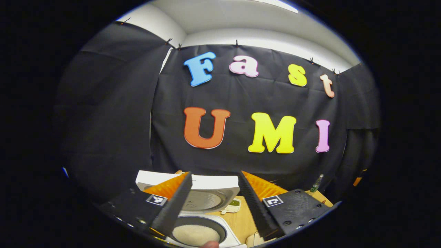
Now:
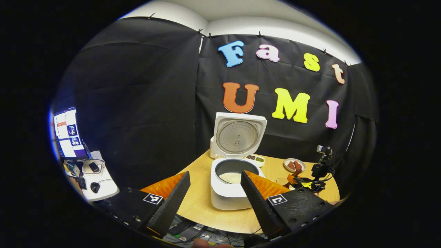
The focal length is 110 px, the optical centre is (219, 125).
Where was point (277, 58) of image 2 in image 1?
[255, 73]
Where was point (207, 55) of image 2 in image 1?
[170, 71]
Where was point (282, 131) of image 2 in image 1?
[262, 167]
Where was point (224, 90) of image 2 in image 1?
[185, 117]
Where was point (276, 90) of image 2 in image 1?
[253, 115]
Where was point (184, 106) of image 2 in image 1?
[136, 137]
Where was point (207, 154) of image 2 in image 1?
hidden
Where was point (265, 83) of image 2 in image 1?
[239, 107]
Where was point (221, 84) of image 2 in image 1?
[182, 110]
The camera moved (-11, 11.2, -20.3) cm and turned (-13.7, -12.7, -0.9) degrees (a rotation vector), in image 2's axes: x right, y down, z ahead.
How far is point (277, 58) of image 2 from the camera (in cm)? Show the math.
Match in image 1: (255, 73)
Lens distortion: too large to triangulate
Estimated depth ≈ 69.1 cm
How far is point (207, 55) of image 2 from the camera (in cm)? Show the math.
Match in image 1: (170, 71)
Lens distortion: too large to triangulate
Estimated depth ≈ 84.4 cm
